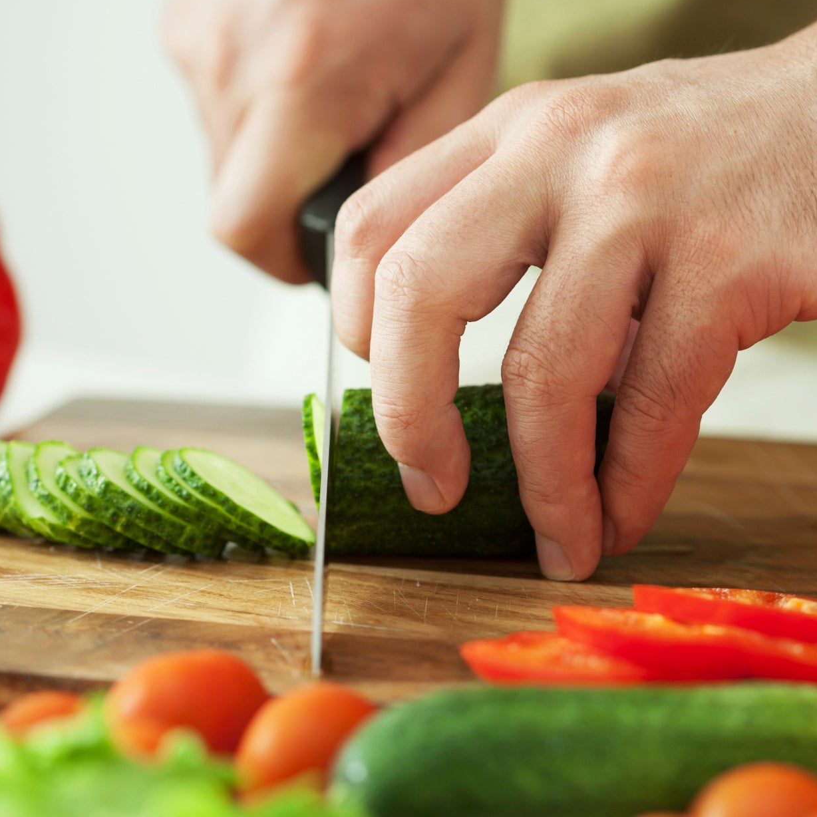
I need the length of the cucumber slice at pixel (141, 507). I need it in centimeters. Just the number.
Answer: 4.3
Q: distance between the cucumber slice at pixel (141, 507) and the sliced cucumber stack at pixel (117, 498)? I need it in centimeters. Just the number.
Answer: 0.7
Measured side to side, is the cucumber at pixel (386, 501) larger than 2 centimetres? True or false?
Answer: True.
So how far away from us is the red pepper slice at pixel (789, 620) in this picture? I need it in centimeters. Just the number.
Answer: 43.8
